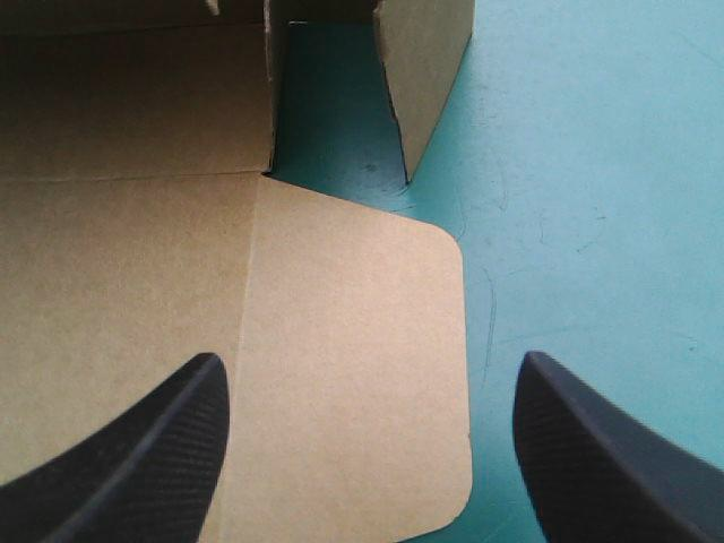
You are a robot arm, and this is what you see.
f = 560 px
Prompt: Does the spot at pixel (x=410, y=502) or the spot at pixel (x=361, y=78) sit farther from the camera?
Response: spot at pixel (x=361, y=78)

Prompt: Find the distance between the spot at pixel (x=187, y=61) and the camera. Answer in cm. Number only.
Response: 31.3

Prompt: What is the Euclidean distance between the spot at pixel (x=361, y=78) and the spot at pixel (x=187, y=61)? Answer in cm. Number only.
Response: 9.9

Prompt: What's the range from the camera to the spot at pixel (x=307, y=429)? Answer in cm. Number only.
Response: 23.0

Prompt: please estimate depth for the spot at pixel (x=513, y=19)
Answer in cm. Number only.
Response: 29.8

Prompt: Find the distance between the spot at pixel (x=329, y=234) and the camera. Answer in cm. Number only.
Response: 26.3

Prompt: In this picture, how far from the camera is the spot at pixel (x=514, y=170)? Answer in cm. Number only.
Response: 26.5

